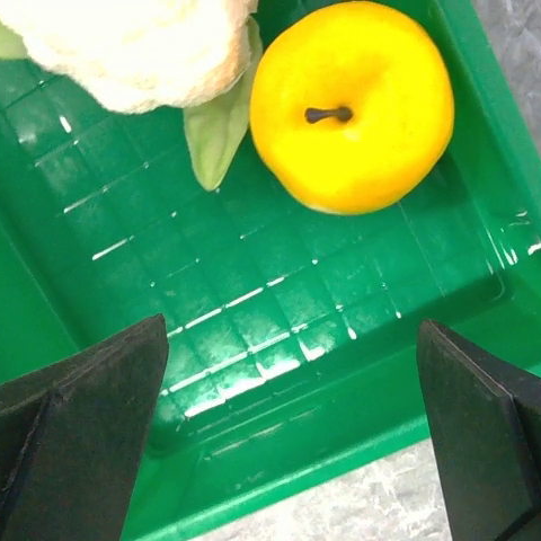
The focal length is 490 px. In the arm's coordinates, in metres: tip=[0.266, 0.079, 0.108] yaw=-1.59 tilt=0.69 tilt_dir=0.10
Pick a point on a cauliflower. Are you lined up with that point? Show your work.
Cauliflower: at (153, 53)
Going straight down, the gripper lands at: (319, 268)
Offset right in the image ≈ -0.051 m
Offset up in the image ≈ 0.087 m
Image right, in the arm's axes = (cos(yaw), sin(yaw)) = (cos(-1.59), sin(-1.59)) = (-0.019, -1.000)
Image up, in the arm's axes = (-sin(yaw), cos(yaw)) = (1.000, -0.019)
Move = offset right × image right + offset up × image up = -0.051 × (-0.019, -1.000) + 0.087 × (1.000, -0.019) = (0.088, 0.049) m
Target = tip + move = (0.266, 0.079) + (0.088, 0.049) = (0.354, 0.128) m
Distance to move = √(0.088² + 0.049²) = 0.101 m
Lined up (within 0.02 m)? 0.101 ≥ 0.02, so no
